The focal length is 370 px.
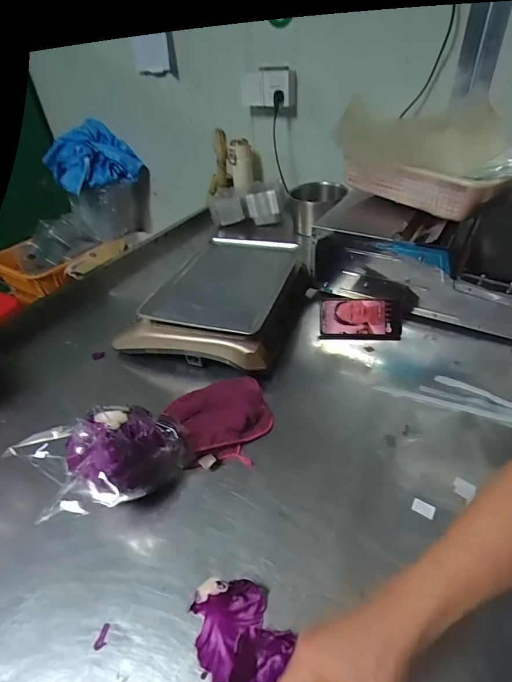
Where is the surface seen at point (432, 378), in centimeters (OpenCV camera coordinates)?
(31.5, 6.8, 66.1)

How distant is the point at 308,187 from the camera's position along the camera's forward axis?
3.629ft

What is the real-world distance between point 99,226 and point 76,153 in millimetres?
302

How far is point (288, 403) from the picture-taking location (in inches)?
25.09

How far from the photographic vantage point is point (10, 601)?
1.463 ft

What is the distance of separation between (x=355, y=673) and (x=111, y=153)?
176.6cm

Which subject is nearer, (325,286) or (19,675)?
(19,675)

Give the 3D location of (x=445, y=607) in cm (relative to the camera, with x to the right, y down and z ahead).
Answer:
(14.3, 20.1, 27.9)

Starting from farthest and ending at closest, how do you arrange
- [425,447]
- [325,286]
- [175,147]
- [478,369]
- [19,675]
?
[175,147] > [325,286] > [478,369] > [425,447] > [19,675]

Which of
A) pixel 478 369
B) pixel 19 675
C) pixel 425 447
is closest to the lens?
pixel 19 675

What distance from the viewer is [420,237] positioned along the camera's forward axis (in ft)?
2.399

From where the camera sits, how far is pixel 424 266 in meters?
0.705

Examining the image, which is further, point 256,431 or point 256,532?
point 256,431

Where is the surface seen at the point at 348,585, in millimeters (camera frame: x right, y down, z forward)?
(107, 283, 427)

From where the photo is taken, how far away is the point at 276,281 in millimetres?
809

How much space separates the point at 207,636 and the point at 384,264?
26.40 inches

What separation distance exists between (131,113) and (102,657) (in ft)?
5.951

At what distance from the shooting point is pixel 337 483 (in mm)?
525

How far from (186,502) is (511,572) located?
382 millimetres

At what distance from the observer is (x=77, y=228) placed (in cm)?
175.4

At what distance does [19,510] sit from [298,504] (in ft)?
1.303

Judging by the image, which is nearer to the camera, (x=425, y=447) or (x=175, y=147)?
(x=425, y=447)

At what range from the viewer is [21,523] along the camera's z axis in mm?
514
